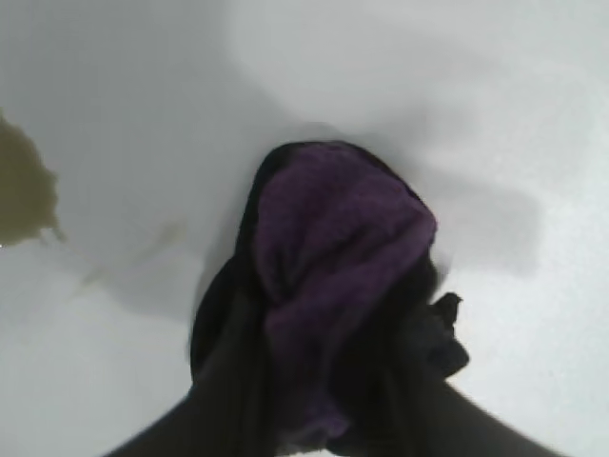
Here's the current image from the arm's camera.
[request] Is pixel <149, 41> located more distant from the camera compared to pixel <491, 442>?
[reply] Yes.
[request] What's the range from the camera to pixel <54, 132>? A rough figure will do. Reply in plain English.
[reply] Close to 0.13 m.
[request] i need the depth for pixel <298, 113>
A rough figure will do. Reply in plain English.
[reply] Its depth is about 0.13 m.
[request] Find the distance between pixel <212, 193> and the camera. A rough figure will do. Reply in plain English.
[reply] Roughly 0.13 m.
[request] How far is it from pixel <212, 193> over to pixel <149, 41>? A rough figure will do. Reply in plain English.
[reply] 0.04 m or so.
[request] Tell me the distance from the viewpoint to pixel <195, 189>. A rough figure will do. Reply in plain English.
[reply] Its depth is about 0.13 m.
